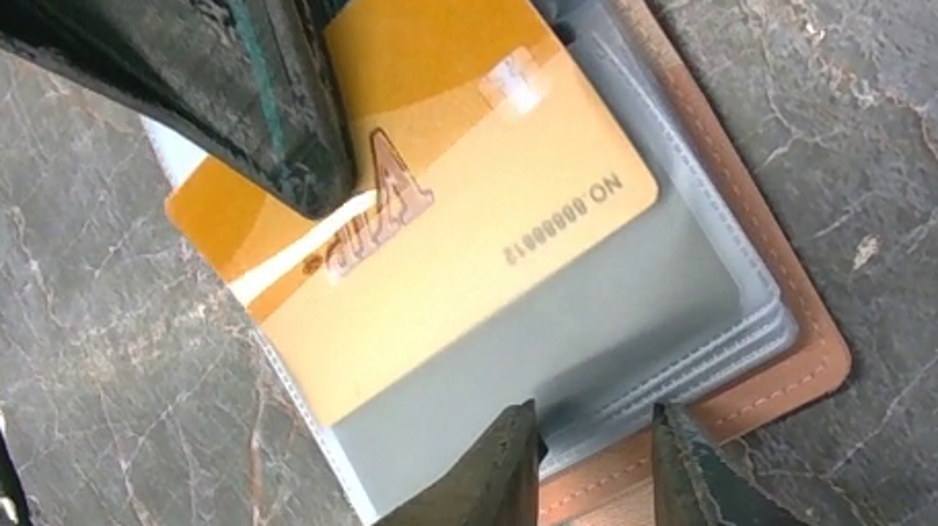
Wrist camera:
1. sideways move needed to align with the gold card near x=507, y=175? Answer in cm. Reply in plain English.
Looks like 1.4 cm left.
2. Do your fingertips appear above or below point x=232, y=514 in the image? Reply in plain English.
In the image, the fingertips are above point x=232, y=514.
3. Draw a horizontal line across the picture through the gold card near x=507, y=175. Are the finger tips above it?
No.
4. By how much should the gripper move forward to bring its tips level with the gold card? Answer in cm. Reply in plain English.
Estimated 3.0 cm.
